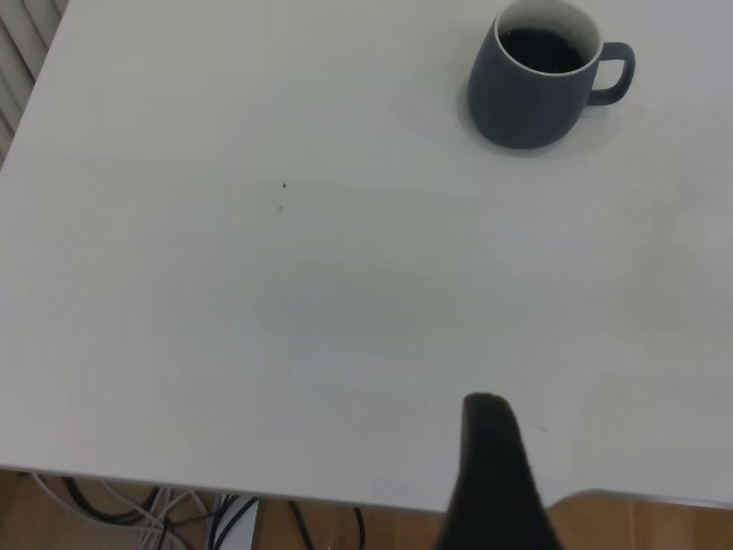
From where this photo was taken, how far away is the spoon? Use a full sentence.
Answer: I don't see any spoon in this image.
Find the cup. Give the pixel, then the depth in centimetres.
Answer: (x=533, y=92), 50.7 centimetres
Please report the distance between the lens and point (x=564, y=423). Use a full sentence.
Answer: Point (x=564, y=423) lies at roughly 47.1 centimetres from the camera.
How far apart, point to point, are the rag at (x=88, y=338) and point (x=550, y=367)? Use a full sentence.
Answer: I don't see any rag in this image.
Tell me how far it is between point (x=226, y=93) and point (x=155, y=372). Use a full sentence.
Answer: The estimated distance from point (x=155, y=372) to point (x=226, y=93) is 23.7 centimetres.
